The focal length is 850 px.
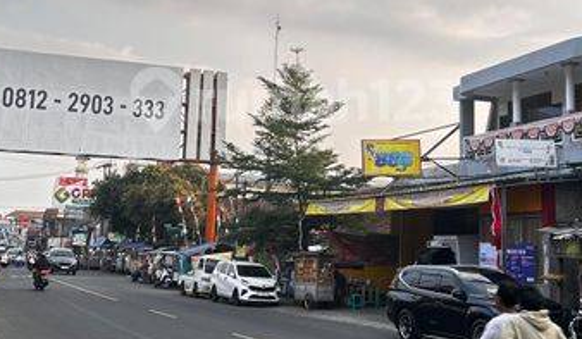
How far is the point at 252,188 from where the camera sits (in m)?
36.9

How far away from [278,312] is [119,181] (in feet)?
152

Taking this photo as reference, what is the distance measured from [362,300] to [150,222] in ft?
131

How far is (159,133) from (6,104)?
6929mm

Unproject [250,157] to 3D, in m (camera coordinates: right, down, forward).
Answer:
(-1.71, -0.53, 36.12)

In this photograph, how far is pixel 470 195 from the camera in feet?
83.2

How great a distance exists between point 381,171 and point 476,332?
12.6m

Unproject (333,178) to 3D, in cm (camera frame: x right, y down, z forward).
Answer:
(175, 33, 3536)

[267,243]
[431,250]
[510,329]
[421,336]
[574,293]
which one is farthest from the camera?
[267,243]

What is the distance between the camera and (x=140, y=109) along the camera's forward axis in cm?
3927

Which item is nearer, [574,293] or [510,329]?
[510,329]

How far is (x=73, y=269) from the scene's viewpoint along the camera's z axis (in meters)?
58.3

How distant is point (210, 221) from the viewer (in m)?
44.8

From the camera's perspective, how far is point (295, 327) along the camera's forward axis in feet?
74.9

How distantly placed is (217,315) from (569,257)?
10.3 meters

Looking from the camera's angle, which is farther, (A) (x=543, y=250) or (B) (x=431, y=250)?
(B) (x=431, y=250)

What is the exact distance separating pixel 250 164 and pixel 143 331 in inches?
666

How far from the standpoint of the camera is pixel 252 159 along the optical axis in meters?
36.1

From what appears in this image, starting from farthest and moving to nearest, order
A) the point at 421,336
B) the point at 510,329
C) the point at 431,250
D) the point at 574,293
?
the point at 431,250
the point at 574,293
the point at 421,336
the point at 510,329

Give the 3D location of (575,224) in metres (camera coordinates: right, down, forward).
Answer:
(7.28, 1.39, 21.89)

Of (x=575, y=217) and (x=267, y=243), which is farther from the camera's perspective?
(x=267, y=243)

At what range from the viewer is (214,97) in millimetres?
41831

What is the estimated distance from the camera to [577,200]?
2434cm
